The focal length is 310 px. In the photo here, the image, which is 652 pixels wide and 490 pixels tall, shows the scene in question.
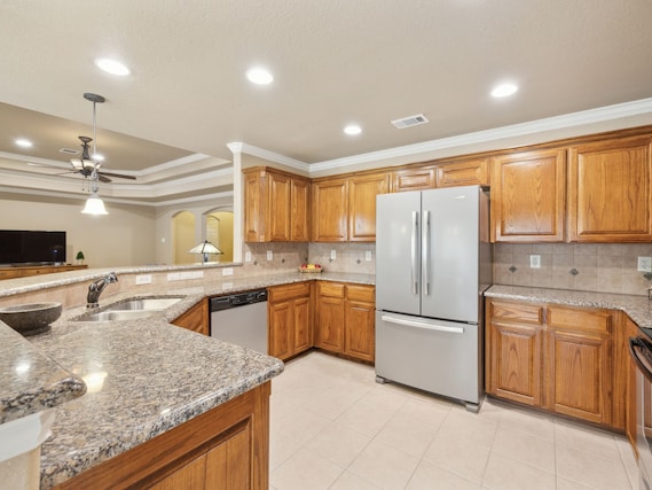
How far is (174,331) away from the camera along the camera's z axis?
144 cm

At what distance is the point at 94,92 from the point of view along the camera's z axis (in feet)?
7.86

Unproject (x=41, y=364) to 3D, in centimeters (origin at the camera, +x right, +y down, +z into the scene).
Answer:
(-51, 21, 58)

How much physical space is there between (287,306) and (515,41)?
2.92 m

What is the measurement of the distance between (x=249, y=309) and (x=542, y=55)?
295cm

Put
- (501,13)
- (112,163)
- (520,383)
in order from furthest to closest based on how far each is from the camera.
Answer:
(112,163), (520,383), (501,13)

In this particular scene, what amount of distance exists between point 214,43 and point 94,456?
1.96 metres

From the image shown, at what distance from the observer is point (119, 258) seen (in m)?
7.84

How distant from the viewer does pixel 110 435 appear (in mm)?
660

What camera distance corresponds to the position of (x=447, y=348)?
2556mm

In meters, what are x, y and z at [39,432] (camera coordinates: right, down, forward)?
(-0.42, 0.28, 0.48)

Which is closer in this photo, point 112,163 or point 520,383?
point 520,383

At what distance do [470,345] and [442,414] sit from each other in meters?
0.58

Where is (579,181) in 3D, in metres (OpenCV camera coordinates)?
(2.04, -0.51, 2.40)

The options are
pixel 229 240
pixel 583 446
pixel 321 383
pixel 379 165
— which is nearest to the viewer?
pixel 583 446

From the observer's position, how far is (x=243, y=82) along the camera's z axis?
7.28 ft

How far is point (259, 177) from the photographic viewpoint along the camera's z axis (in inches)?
142

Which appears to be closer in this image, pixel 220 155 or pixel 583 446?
pixel 583 446

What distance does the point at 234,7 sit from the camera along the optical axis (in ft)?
5.02

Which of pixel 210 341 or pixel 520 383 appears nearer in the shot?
pixel 210 341

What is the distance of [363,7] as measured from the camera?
1495mm

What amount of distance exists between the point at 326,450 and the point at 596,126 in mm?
3303

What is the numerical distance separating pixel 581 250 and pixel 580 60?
1.60 m
